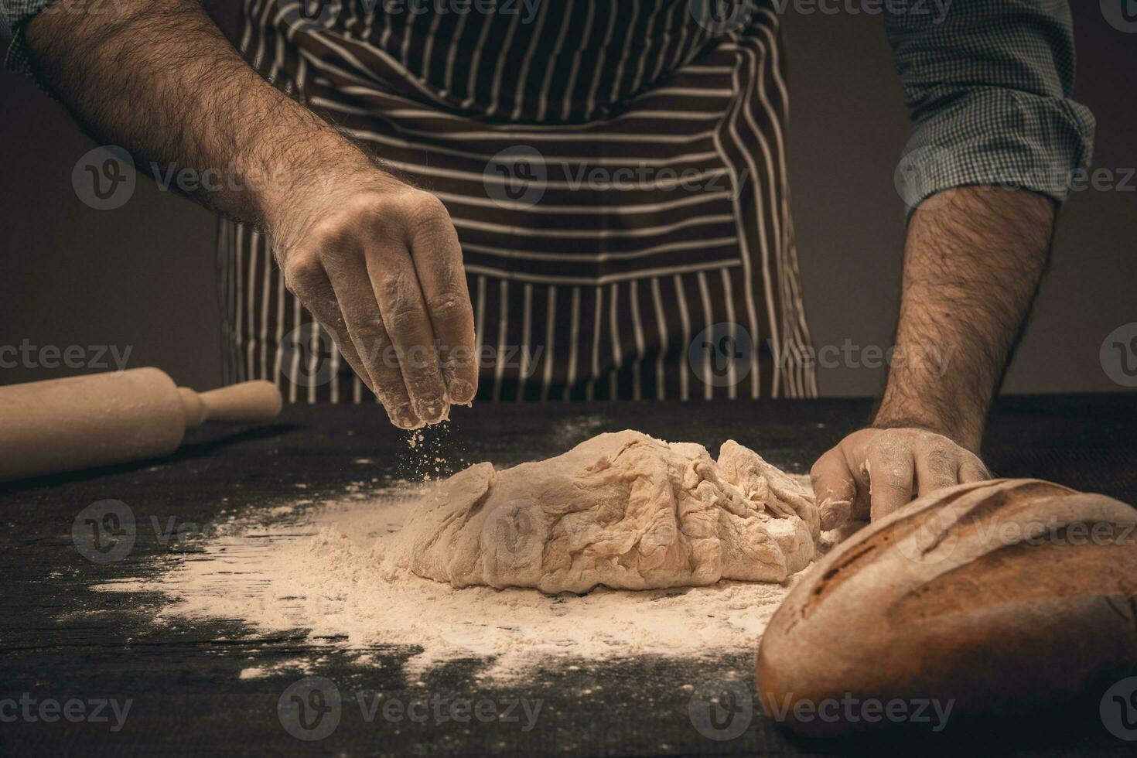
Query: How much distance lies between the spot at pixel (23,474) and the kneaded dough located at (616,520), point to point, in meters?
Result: They're about 0.52 m apart.
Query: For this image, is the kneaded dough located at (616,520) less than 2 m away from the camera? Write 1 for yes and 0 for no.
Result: 1
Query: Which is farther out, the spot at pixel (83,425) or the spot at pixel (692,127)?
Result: The farther one is the spot at pixel (692,127).
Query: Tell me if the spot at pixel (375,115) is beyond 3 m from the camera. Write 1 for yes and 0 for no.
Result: 0
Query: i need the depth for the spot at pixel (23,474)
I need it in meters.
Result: Maybe 1.23 m.
